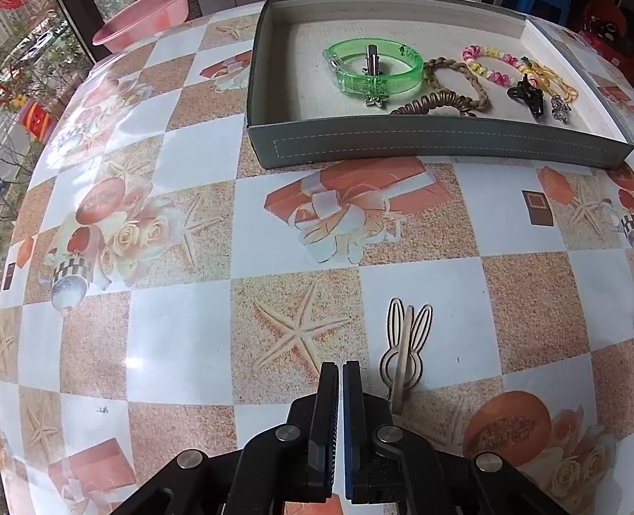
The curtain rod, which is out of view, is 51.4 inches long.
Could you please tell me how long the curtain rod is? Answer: 51.4 inches
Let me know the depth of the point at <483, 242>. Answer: 15.6cm
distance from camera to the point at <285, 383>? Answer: 13.7cm
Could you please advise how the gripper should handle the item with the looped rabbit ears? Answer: Grasp it gently by the central bar.
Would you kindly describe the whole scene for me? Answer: A table is covered with a checked cloth printed with starfish, roses and gift boxes. A shallow grey box near the back holds a green bangle, beaded and braided bands and other small accessories, while a rabbit-outlined item lies alone on the cloth in front of the gripper. A pink basin can be seen beyond the table at the upper left.
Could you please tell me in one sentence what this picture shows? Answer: A black two-fingered gripper reaches over a patterned tablecloth towards a small rabbit-shaped item, with a shallow tray of bracelets and small accessories behind it.
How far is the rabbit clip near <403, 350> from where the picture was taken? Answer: 13.7cm
